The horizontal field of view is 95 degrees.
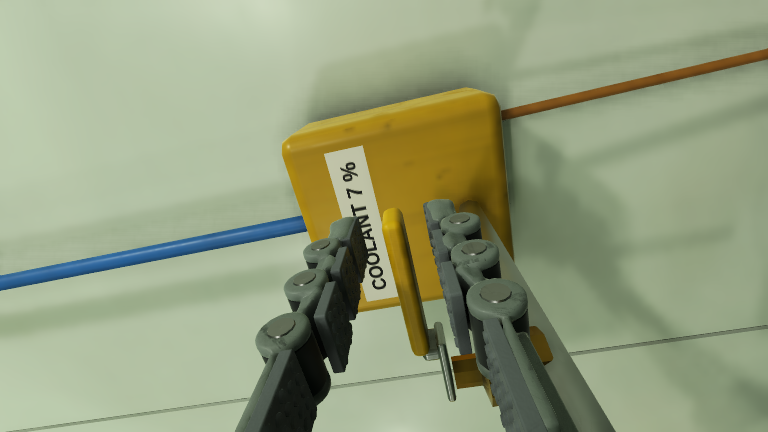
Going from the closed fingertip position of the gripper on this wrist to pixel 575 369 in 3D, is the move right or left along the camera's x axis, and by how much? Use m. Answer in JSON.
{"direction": "right", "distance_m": 0.073}

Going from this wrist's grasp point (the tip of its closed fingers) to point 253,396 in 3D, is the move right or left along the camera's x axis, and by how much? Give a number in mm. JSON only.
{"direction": "left", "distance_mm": 33}

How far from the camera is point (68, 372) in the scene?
563 mm

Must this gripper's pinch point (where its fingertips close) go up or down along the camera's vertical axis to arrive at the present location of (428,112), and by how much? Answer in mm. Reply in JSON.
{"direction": "up", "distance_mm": 101}

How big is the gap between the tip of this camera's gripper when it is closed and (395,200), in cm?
17.8

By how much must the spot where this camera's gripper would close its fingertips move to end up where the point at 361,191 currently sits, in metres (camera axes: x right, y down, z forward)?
(-0.025, -0.037, 0.173)

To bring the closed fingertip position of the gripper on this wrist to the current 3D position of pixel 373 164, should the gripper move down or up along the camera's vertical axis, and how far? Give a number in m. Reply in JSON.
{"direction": "up", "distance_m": 0.060}

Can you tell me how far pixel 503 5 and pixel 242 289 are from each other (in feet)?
1.520

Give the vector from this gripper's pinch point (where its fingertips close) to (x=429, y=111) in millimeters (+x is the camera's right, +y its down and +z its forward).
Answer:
(34, -102, 148)

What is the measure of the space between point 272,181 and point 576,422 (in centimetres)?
38.2

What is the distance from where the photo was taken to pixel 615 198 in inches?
16.62

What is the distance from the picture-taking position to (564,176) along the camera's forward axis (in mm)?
413

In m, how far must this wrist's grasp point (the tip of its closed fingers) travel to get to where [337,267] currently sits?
0.034

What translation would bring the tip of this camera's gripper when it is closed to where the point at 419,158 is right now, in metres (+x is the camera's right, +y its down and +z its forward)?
(0.026, -0.065, 0.160)

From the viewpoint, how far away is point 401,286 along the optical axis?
13.8cm

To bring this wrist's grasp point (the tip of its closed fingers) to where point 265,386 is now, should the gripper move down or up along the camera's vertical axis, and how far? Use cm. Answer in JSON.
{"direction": "down", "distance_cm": 2.4}

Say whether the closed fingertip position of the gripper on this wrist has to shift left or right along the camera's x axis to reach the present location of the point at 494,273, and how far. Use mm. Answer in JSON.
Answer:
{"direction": "right", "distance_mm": 29}

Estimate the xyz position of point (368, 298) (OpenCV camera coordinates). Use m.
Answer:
(-0.016, 0.086, 0.368)

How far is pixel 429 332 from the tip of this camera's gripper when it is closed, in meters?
0.045

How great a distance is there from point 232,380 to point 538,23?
63.5cm
